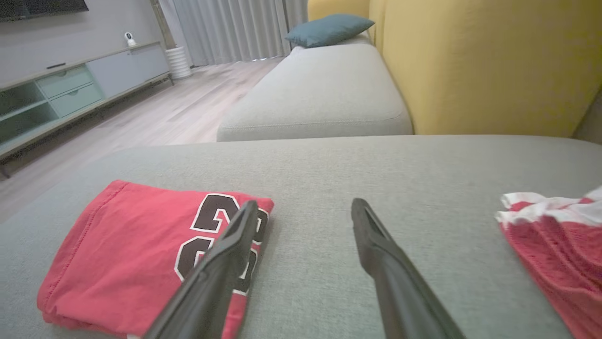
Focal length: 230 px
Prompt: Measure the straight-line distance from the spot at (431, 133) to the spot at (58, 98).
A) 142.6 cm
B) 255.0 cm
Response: B)

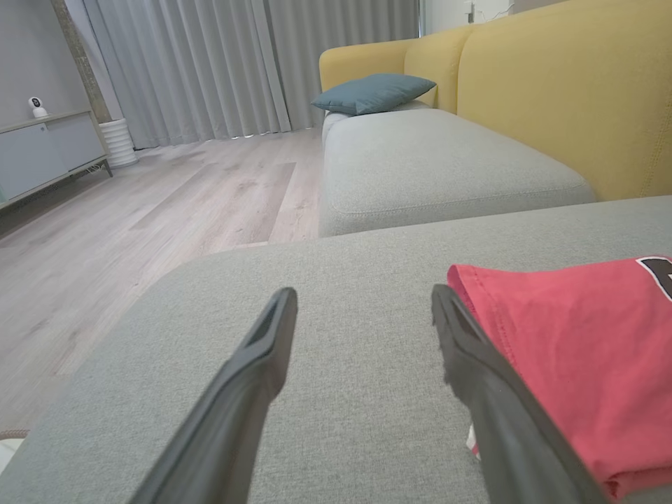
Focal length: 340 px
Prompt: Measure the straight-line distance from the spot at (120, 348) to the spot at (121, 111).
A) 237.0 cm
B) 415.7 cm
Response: B)

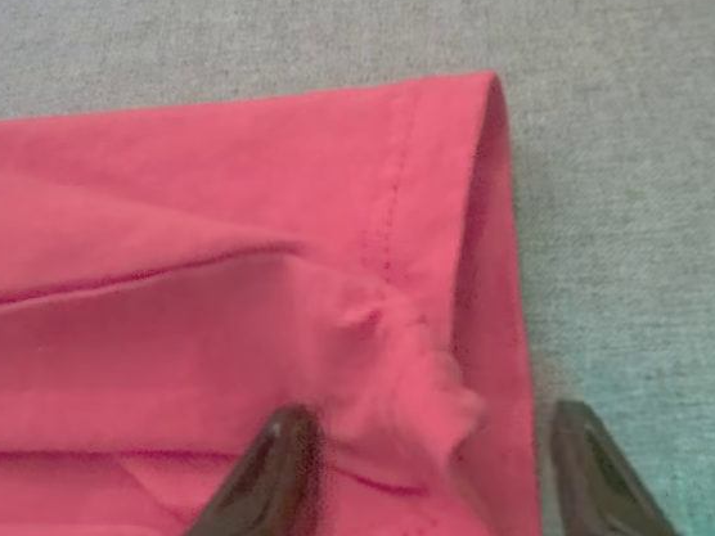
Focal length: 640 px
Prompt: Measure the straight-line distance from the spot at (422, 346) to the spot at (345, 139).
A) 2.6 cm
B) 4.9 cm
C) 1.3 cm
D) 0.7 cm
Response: B)

